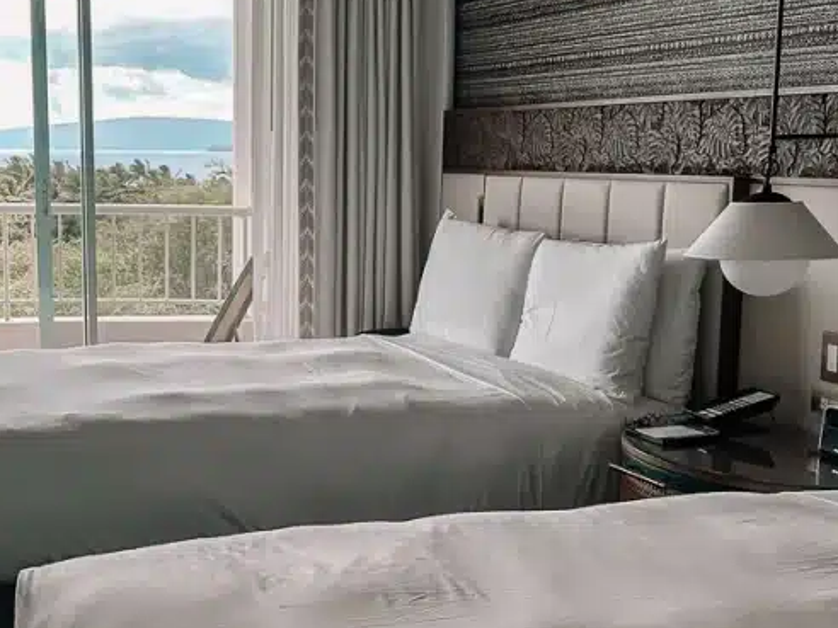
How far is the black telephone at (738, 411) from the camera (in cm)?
312.9
